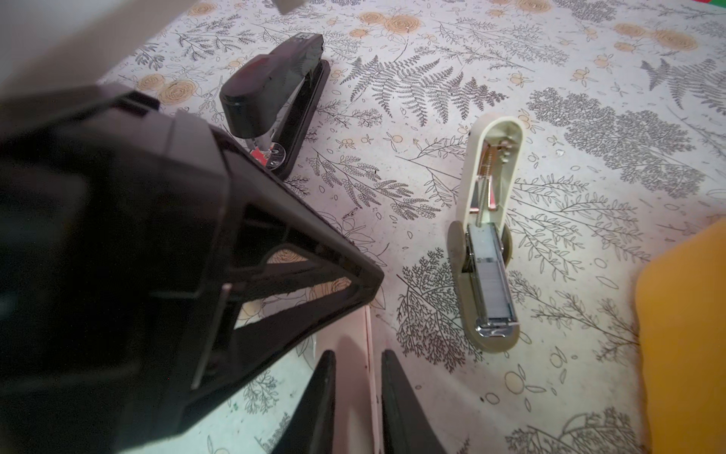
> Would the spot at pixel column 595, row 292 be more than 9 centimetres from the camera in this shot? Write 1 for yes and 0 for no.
1
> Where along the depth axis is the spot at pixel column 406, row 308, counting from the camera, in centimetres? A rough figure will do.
15 centimetres
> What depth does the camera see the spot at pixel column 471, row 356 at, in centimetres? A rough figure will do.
13 centimetres
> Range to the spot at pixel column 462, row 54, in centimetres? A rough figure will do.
27 centimetres
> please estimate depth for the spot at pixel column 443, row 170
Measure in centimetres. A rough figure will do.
20 centimetres
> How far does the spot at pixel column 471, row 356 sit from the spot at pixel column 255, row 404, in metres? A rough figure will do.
0.11 metres
